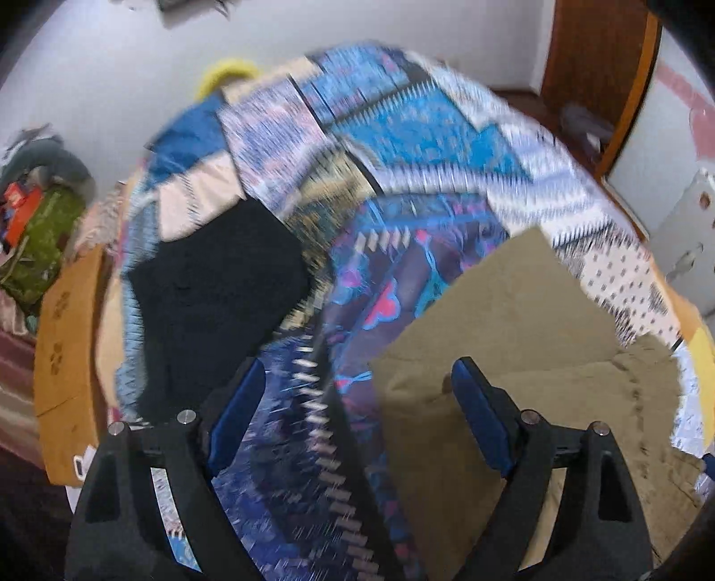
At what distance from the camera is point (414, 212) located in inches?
8.72

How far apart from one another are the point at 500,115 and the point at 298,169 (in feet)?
1.147

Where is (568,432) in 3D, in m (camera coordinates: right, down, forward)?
(0.069, 0.048, 0.061)

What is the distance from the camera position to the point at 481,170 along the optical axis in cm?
29.6

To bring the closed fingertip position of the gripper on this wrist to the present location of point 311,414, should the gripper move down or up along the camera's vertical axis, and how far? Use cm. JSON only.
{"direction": "down", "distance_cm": 4.4}

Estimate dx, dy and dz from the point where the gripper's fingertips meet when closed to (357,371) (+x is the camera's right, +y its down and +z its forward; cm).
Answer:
(0.0, 2.0, 4.4)

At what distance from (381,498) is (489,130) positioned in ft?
1.572

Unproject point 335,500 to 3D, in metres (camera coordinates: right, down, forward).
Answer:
(-0.013, 0.117, 0.118)

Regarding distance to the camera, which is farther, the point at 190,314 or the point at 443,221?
the point at 190,314

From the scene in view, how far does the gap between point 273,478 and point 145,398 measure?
214mm

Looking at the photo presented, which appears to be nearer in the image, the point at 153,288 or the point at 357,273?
the point at 357,273

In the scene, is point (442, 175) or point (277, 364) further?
point (442, 175)

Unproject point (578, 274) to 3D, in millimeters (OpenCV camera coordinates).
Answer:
(271, -17, 259)

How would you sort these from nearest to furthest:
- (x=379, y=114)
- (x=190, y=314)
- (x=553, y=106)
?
(x=190, y=314)
(x=379, y=114)
(x=553, y=106)

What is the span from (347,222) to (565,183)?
0.354 metres

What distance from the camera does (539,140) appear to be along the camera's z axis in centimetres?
34.6

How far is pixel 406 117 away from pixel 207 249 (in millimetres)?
384

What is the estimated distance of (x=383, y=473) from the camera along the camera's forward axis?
125 mm

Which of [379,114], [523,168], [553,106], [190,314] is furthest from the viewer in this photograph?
[553,106]

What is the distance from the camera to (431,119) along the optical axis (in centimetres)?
39.1

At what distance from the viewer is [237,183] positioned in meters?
0.412

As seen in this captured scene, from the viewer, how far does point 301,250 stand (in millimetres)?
276

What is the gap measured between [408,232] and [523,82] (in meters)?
2.390

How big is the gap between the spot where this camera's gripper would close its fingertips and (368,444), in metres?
0.055

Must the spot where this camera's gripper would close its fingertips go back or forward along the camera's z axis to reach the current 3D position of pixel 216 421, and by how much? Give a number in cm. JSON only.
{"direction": "back", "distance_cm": 6.1}

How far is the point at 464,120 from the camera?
0.375 m

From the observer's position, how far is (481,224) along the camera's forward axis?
0.233 meters
